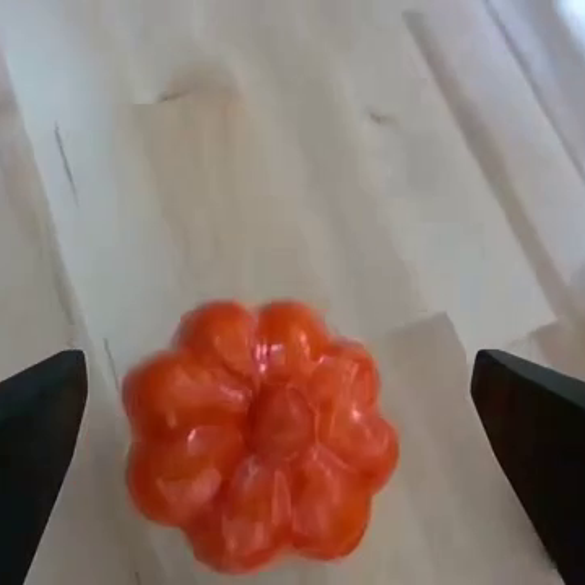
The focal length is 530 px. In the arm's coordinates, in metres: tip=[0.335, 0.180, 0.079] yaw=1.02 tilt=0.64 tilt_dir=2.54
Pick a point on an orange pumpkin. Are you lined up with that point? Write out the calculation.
Orange pumpkin: pixel (259, 426)
Spot straight below the gripper: (277, 391)
Error right in the image ≈ -0.005 m
Error up in the image ≈ -0.009 m
Image right, in the arm's axes = (cos(yaw), sin(yaw)) = (cos(1.02), sin(1.02)) = (0.523, 0.852)
Image up, in the arm's axes = (-sin(yaw), cos(yaw)) = (-0.852, 0.523)
Move = error right × image right + error up × image up = -0.005 × (0.523, 0.852) + (-0.009) × (-0.852, 0.523) = (0.005, -0.009) m
New position = tip + move = (0.335, 0.180) + (0.005, -0.009) = (0.340, 0.171) m
Length of the move = √(0.005² + (-0.009)²) = 0.010 m
Lined up (within 0.02 m)? 0.010 < 0.02, so yes
